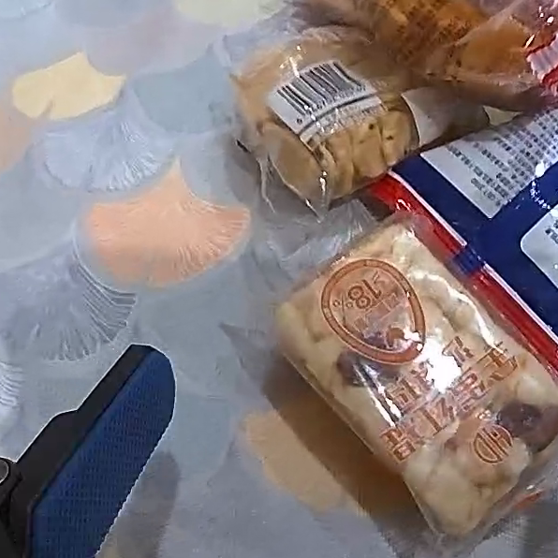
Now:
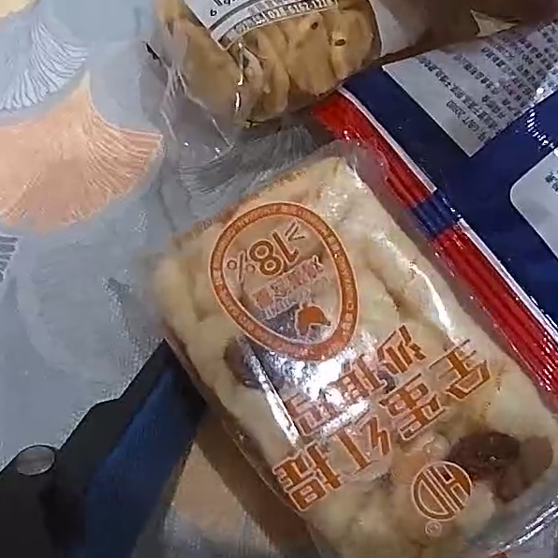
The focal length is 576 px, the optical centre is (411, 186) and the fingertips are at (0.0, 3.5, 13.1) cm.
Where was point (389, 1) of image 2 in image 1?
[422, 104]
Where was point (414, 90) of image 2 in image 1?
[446, 171]
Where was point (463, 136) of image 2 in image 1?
[484, 204]
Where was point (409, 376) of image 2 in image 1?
[464, 369]
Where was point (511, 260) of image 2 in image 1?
[524, 290]
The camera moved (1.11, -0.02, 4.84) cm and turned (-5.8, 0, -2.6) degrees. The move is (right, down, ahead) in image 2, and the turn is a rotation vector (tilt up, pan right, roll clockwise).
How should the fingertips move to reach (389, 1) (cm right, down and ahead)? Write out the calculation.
In image 1: (422, 104)
Lens distortion: too large to triangulate
Estimated depth ≈ 13.5 cm
Right of the camera ≈ -0.6 cm
Down from the camera ≈ -4.5 cm
From the fingertips = (right, down, depth) - fingertips = (-0.6, -4.5, 13.5) - (0.0, 3.5, 13.1) = (-0.6, -8.0, 0.4) cm
Is that point where the fingertips would close? no
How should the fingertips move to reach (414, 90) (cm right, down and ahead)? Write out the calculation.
In image 1: (446, 171)
Lens distortion: small
Corrected for the turn = (446, 171) rotated by (5.8, 0, 2.6) degrees = (448, 114)
Shift in x = 448 - 414 = 34 px
Pixels from centre = 448 - 411 = 37 px
Depth = (focal length × move right - pixels from centre × move ahead) / shift = (576 × 1.11 - 37 × 4.84) / 34 = (639.36 - 179.08) / 34 = 460.28 / 34 = 13.5 cm
Right of the camera = (x - centre x) × depth / focal length = (414 - 411) × 13.5 / 576 = 0.1 cm
Down from the camera = (y - centre y) × depth / focal length = (90 - 186) × 13.5 / 576 = -2.2 cm
From the fingertips = (right, down, depth) - fingertips = (0.1, -2.2, 13.5) - (0.0, 3.5, 13.1) = (0.1, -5.7, 0.4) cm
Is that point where the fingertips would close? no
